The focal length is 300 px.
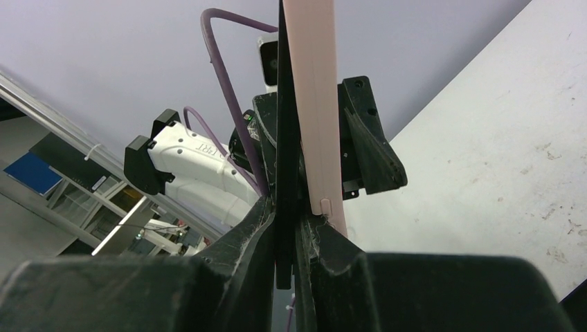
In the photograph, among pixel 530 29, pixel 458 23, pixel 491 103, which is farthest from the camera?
pixel 458 23

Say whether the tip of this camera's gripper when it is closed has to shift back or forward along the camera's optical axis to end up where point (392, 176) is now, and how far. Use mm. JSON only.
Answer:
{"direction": "forward", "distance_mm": 29}

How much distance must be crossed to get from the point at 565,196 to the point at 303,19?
0.387m

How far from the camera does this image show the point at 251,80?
72.1 centimetres

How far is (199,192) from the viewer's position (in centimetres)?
48.0

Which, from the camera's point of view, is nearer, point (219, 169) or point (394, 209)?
point (219, 169)

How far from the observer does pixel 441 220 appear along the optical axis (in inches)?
17.27

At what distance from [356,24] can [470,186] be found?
444mm

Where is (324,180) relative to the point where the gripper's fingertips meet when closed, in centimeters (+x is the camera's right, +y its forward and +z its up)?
(1.5, -4.0, 1.3)

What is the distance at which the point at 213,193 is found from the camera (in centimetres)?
47.9

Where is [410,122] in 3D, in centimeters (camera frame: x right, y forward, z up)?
(28.5, 71.5, 10.2)

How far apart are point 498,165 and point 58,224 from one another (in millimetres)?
3296

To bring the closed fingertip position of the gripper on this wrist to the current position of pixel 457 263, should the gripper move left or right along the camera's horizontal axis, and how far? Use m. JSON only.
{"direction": "right", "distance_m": 0.021}

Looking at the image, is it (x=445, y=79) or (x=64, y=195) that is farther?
(x=64, y=195)

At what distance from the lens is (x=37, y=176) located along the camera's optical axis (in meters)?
2.375

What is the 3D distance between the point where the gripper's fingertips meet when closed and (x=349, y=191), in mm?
120

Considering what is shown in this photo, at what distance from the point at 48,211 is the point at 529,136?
332.7 cm

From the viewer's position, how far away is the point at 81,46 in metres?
0.673

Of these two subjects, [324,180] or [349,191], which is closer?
[324,180]

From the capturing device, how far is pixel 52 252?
2600 mm

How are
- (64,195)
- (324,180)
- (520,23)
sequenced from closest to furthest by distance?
(324,180) → (520,23) → (64,195)

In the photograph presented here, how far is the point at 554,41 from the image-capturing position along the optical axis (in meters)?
0.494

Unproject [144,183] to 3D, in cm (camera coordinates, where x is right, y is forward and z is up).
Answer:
(-23.5, 47.8, -2.9)

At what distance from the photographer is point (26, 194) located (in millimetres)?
2548

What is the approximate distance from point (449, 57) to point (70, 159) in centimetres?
103.8

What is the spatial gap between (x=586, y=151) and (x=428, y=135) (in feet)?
0.950

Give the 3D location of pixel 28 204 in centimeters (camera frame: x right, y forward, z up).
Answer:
(-228.9, 257.9, -33.8)
